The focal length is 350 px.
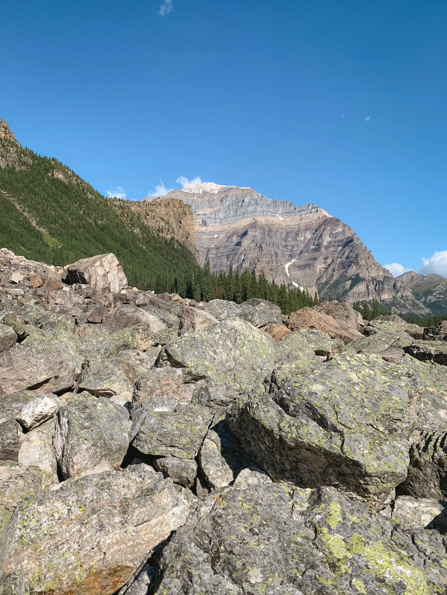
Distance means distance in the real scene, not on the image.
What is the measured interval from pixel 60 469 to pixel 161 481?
2.76m

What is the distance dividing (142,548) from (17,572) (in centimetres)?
193

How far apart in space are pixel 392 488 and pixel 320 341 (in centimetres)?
1018

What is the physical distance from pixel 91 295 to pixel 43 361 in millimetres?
23963

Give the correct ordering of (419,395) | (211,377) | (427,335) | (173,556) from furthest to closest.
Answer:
1. (427,335)
2. (211,377)
3. (419,395)
4. (173,556)

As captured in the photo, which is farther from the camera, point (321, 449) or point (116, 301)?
point (116, 301)

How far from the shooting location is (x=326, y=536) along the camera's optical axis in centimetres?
505

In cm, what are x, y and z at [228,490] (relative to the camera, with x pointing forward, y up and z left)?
(616, -338, -9)

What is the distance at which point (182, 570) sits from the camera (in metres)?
4.68

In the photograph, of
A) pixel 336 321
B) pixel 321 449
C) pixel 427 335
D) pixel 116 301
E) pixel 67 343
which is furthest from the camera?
pixel 116 301

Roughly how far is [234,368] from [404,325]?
21.8m

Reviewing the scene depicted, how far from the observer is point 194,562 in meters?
4.77

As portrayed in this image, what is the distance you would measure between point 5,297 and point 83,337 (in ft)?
41.1

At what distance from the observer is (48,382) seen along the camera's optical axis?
12.6 meters

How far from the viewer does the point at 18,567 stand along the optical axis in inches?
215

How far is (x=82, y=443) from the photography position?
8109mm

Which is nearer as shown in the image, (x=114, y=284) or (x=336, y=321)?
(x=336, y=321)

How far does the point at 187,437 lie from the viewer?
8586 mm

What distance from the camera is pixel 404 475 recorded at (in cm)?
635

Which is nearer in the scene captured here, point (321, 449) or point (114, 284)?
point (321, 449)

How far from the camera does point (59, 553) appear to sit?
224 inches

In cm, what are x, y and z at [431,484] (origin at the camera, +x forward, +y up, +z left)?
(673, -359, -399)

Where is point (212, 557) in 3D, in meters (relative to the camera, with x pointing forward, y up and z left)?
(4.88, -3.62, 0.15)
